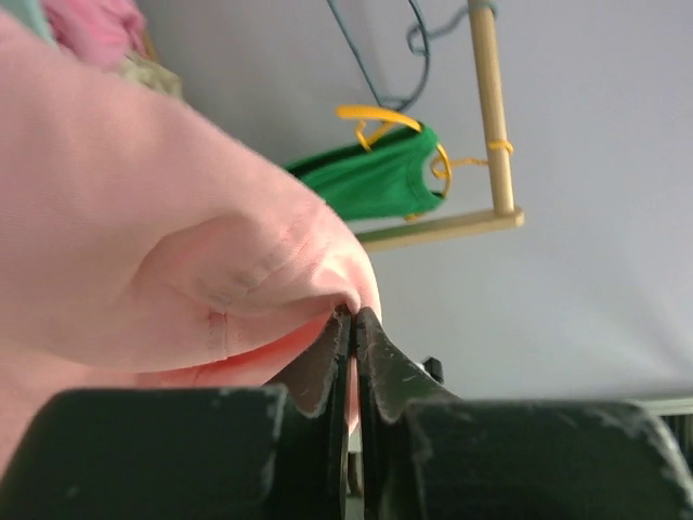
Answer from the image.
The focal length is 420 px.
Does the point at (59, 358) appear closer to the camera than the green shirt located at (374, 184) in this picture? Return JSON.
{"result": true}
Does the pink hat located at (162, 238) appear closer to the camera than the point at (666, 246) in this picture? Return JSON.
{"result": true}
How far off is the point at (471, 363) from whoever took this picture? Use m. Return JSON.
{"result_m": 0.90}
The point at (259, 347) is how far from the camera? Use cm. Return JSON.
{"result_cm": 18}
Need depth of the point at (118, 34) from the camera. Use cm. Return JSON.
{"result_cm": 61}
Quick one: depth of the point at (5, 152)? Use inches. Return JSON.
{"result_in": 6}
